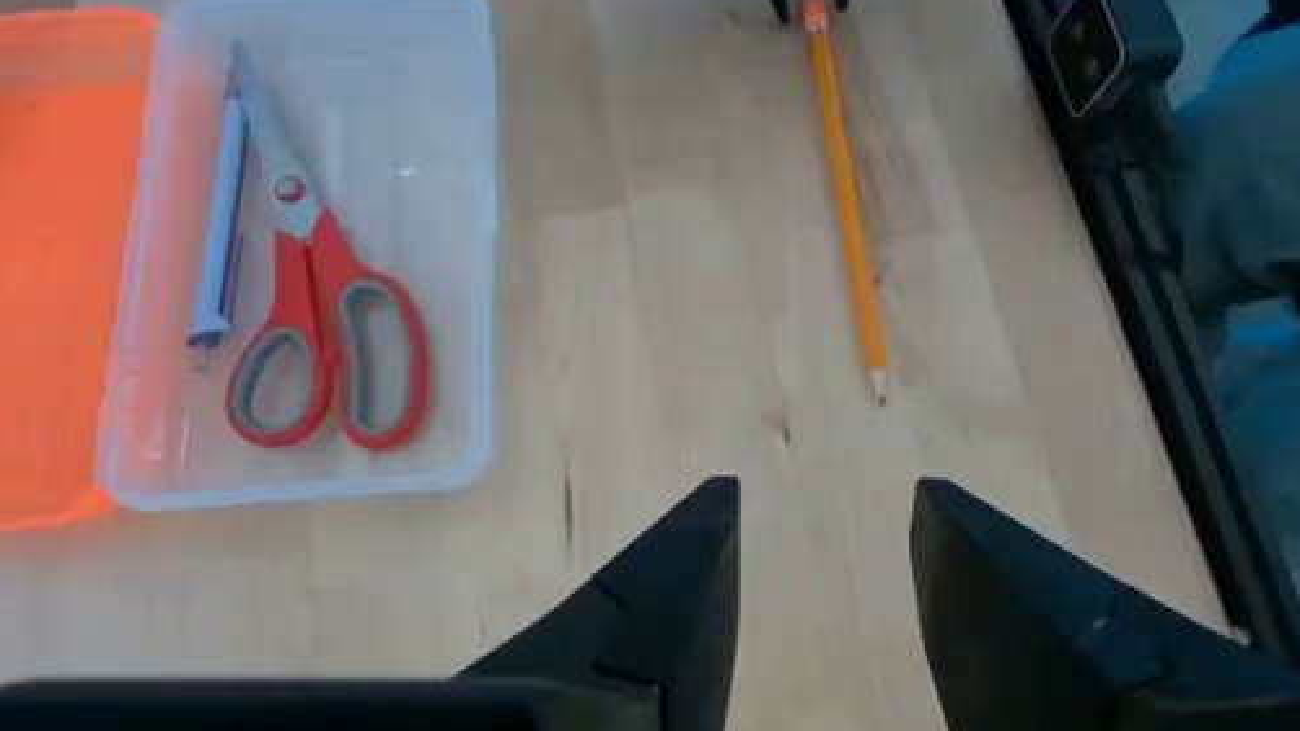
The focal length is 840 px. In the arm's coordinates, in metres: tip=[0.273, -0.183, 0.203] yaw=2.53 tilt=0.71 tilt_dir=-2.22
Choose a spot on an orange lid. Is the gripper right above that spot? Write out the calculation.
Orange lid: at (29, 79)
Going straight down, the gripper lands at: (761, 642)
Gap right in the image ≈ -0.322 m
Gap up in the image ≈ 0.237 m
Image right, in the arm's axes = (cos(yaw), sin(yaw)) = (cos(2.53), sin(2.53)) = (-0.819, 0.574)
Image up, in the arm's axes = (-sin(yaw), cos(yaw)) = (-0.574, -0.819)
Move = gap right × image right + gap up × image up = -0.322 × (-0.819, 0.574) + 0.237 × (-0.574, -0.819) = (0.128, -0.379) m
Target = tip + move = (0.273, -0.183) + (0.128, -0.379) = (0.401, -0.562) m
Length of the move = √(0.128² + (-0.379)²) = 0.400 m
Lined up (within 0.02 m)? 0.400 ≥ 0.02, so no
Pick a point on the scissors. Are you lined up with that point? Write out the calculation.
Scissors: at (330, 286)
Going straight down, the gripper lands at: (761, 642)
Gap right in the image ≈ -0.175 m
Gap up in the image ≈ 0.138 m
Image right, in the arm's axes = (cos(yaw), sin(yaw)) = (cos(2.53), sin(2.53)) = (-0.819, 0.574)
Image up, in the arm's axes = (-sin(yaw), cos(yaw)) = (-0.574, -0.819)
Move = gap right × image right + gap up × image up = -0.175 × (-0.819, 0.574) + 0.138 × (-0.574, -0.819) = (0.064, -0.213) m
Target = tip + move = (0.273, -0.183) + (0.064, -0.213) = (0.337, -0.396) m
Length of the move = √(0.064² + (-0.213)²) = 0.222 m
Lined up (within 0.02 m)? 0.222 ≥ 0.02, so no
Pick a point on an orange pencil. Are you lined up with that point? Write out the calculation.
Orange pencil: at (858, 268)
Going straight down, the gripper lands at: (761, 642)
Gap right in the image ≈ 0.041 m
Gap up in the image ≈ 0.147 m
Image right, in the arm's axes = (cos(yaw), sin(yaw)) = (cos(2.53), sin(2.53)) = (-0.819, 0.574)
Image up, in the arm's axes = (-sin(yaw), cos(yaw)) = (-0.574, -0.819)
Move = gap right × image right + gap up × image up = 0.041 × (-0.819, 0.574) + 0.147 × (-0.574, -0.819) = (-0.118, -0.097) m
Target = tip + move = (0.273, -0.183) + (-0.118, -0.097) = (0.155, -0.280) m
Length of the move = √((-0.118)² + (-0.097)²) = 0.153 m
Lined up (within 0.02 m)? 0.153 ≥ 0.02, so no
